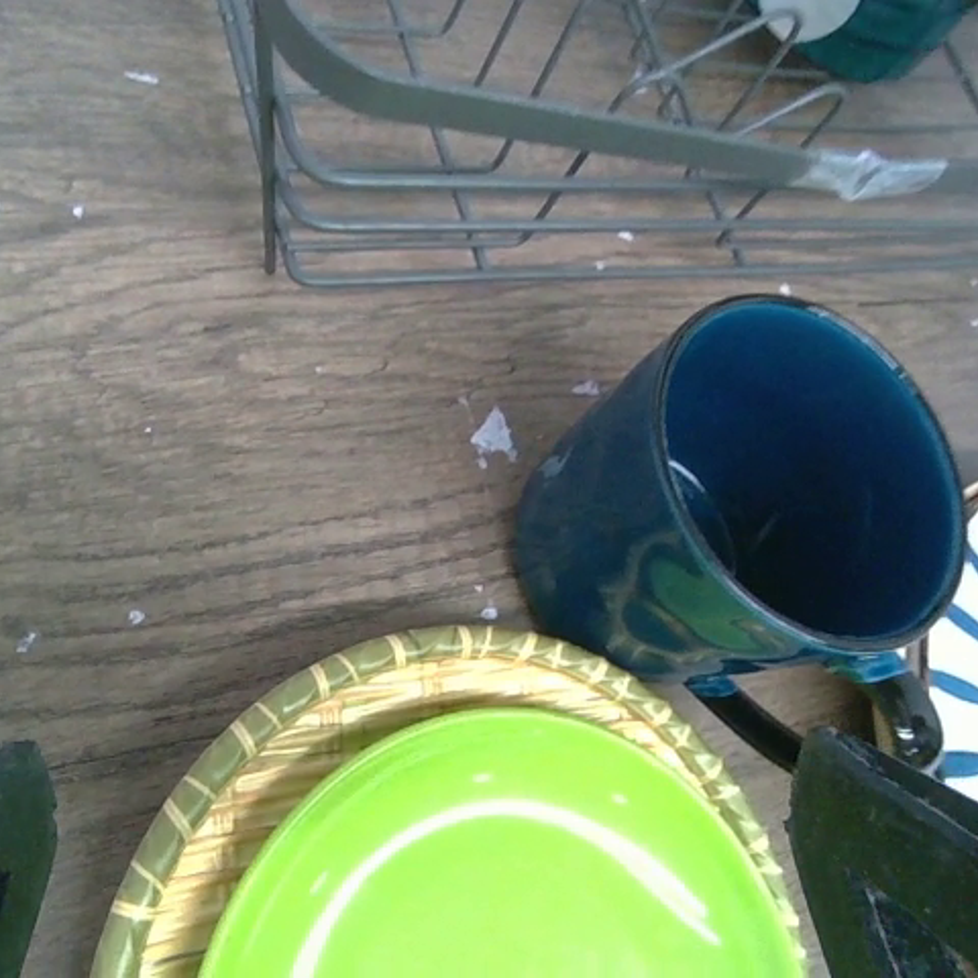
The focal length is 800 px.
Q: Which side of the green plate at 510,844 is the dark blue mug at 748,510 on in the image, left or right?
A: Right.
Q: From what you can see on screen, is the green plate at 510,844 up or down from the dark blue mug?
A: Down.
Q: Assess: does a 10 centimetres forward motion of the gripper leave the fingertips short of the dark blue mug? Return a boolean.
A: True
